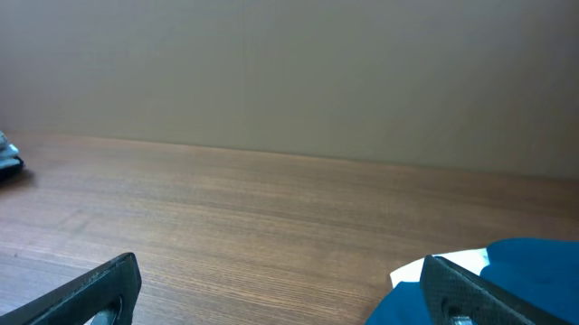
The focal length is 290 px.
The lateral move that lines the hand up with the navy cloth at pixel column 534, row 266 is 26 centimeters right.
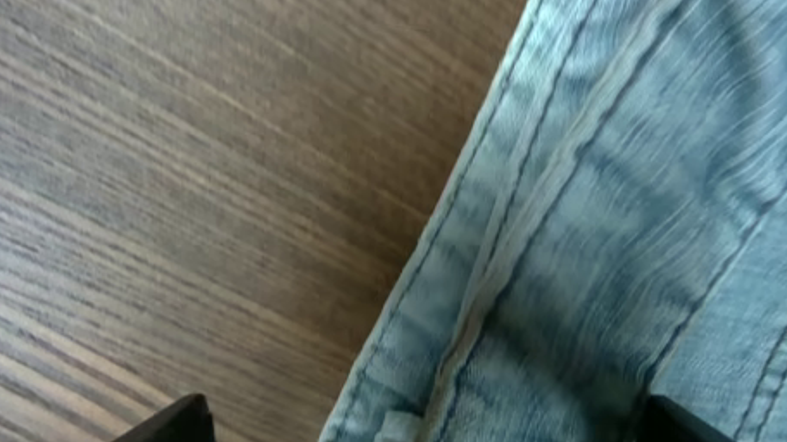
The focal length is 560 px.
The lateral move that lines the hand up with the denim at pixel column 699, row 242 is 6 centimeters right.
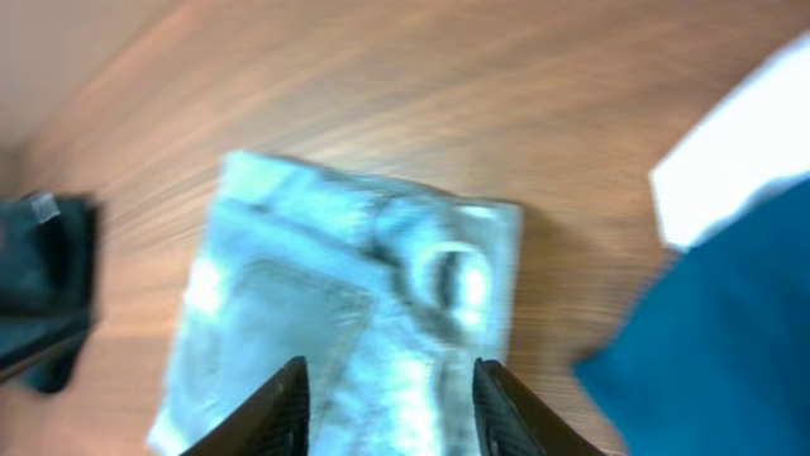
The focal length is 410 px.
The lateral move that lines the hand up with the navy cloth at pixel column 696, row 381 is 11 centimeters right.
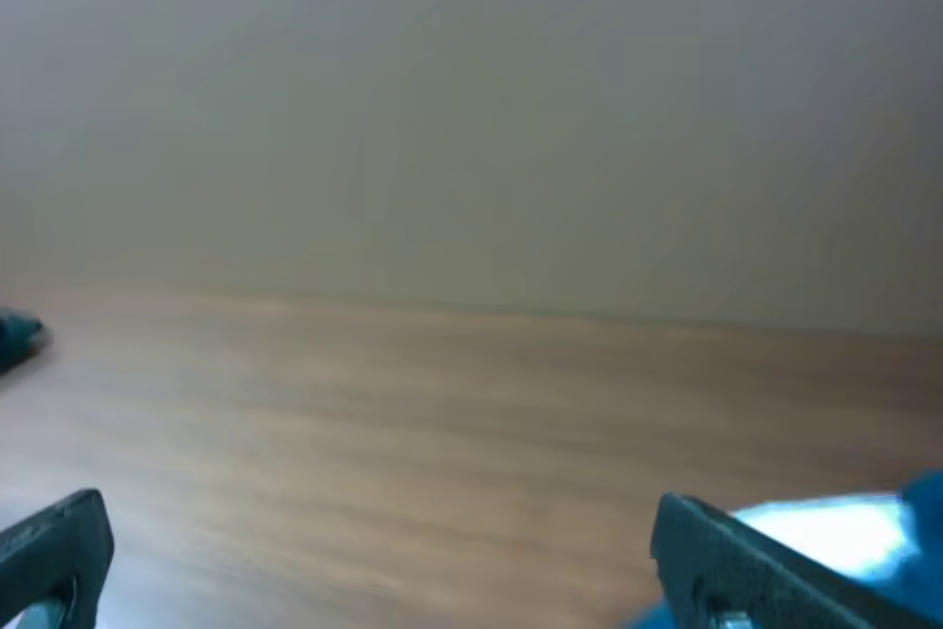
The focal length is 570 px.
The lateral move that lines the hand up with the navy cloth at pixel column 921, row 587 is 24 centimeters right.
